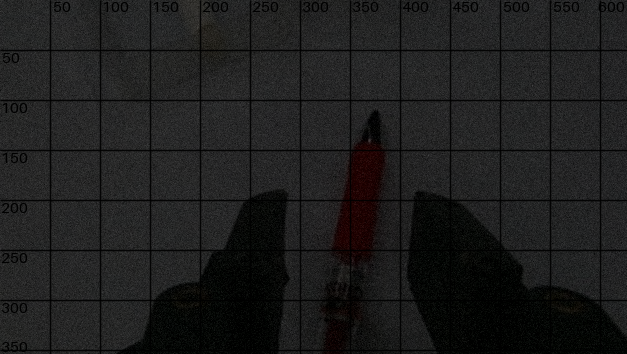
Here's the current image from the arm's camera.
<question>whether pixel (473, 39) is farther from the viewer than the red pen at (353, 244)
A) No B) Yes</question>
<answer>B</answer>
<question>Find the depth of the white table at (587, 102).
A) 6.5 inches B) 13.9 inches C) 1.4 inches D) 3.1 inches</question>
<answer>A</answer>
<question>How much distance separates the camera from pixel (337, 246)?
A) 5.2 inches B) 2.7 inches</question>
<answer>A</answer>
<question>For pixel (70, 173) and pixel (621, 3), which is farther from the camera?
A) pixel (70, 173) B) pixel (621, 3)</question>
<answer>B</answer>
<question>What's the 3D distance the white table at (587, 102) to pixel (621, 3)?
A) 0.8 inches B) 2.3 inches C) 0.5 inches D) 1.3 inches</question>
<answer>B</answer>
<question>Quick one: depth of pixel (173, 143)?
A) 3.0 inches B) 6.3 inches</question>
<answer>B</answer>
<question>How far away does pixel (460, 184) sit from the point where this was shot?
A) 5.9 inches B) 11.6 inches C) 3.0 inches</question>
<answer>A</answer>
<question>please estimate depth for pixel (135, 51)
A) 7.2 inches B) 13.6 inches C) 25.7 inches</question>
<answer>A</answer>
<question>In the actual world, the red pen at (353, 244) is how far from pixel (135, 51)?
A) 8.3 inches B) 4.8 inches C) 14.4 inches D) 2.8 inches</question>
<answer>B</answer>
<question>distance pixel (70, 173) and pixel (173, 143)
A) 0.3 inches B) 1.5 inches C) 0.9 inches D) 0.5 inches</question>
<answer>B</answer>
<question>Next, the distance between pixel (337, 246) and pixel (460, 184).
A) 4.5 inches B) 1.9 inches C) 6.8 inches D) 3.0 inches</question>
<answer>B</answer>
